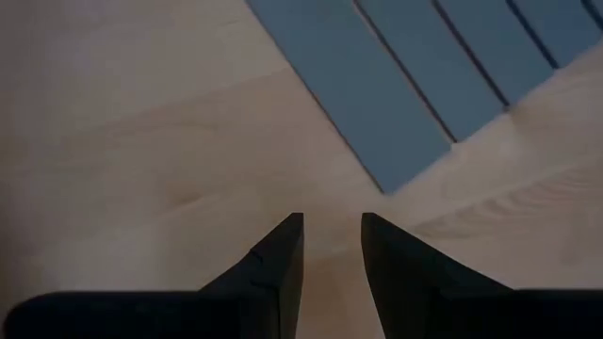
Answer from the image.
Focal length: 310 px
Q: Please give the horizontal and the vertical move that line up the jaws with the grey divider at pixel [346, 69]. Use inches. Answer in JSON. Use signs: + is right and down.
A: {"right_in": 0.4, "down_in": -2.0}
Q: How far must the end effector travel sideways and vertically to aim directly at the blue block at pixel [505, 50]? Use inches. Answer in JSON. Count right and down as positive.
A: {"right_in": 3.7, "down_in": -2.4}
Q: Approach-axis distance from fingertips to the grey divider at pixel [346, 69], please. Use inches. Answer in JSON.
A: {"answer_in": 2.3}
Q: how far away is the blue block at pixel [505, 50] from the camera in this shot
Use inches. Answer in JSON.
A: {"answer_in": 6.1}
